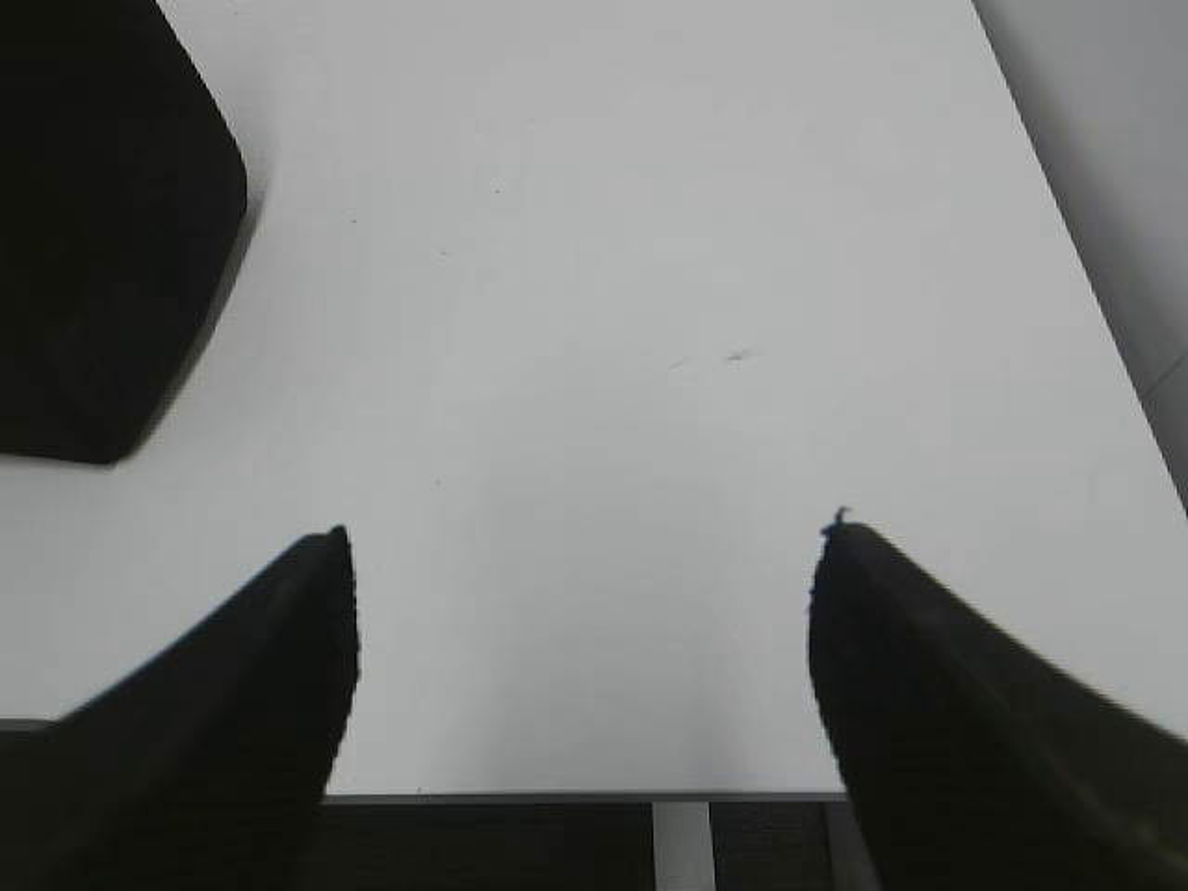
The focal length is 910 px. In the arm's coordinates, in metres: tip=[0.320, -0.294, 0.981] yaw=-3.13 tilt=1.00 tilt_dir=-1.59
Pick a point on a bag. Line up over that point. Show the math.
Bag: pixel (103, 225)
Going straight down, the gripper lands at: (549, 838)
Gap right in the image: about -0.154 m
Gap up in the image: about 0.179 m
Image right, in the arm's axes = (cos(yaw), sin(yaw)) = (cos(-3.13), sin(-3.13)) = (-1.000, -0.012)
Image up, in the arm's axes = (-sin(yaw), cos(yaw)) = (0.012, -1.000)
Move = gap right * image right + gap up * image up = -0.154 * (-1.000, -0.012) + 0.179 * (0.012, -1.000) = (0.156, -0.177) m
Target = tip + move = (0.320, -0.294) + (0.156, -0.177) = (0.476, -0.471) m
Length of the move = sqrt(0.156^2 + (-0.177)^2) = 0.236 m
Already lined up (within 0.02 m)? 0.236 >= 0.02, so no
